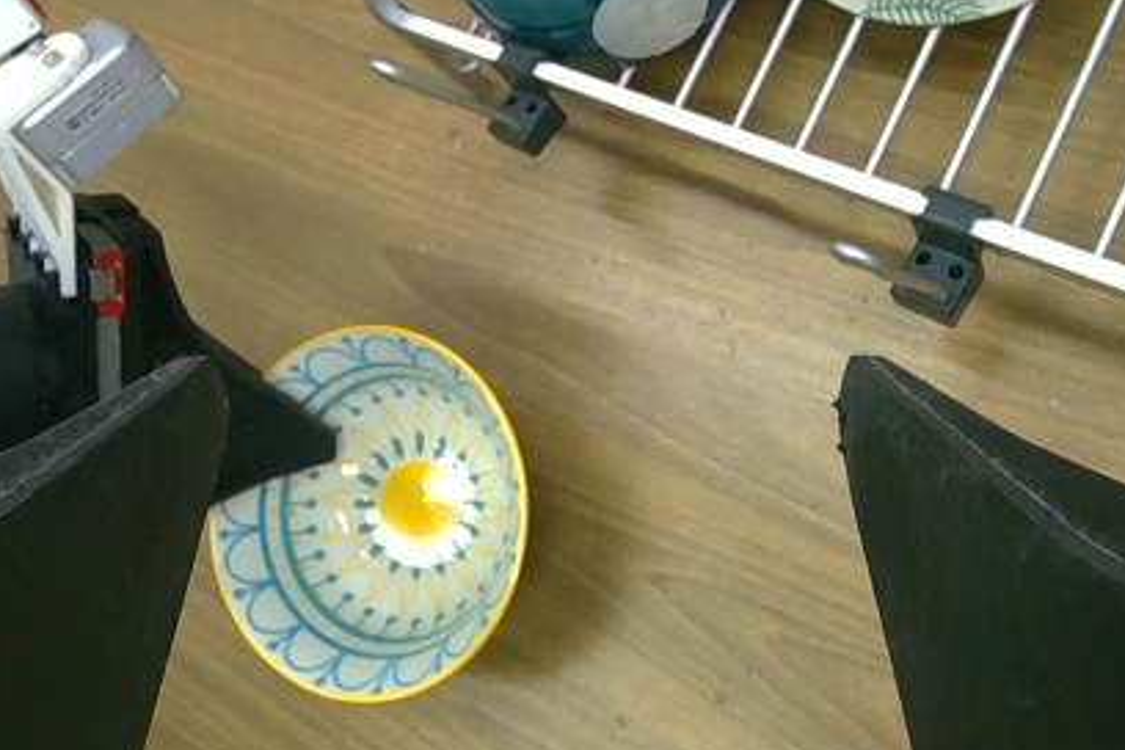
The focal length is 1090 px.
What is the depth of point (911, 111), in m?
0.382
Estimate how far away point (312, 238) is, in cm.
48.2
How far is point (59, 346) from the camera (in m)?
0.309
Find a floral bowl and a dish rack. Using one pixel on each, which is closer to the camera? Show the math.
Floral bowl: at (370, 569), depth ~ 39.9 cm
Dish rack: at (1079, 133), depth ~ 35.6 cm
Compare the depths: 35.6 < 39.9
Answer: dish rack
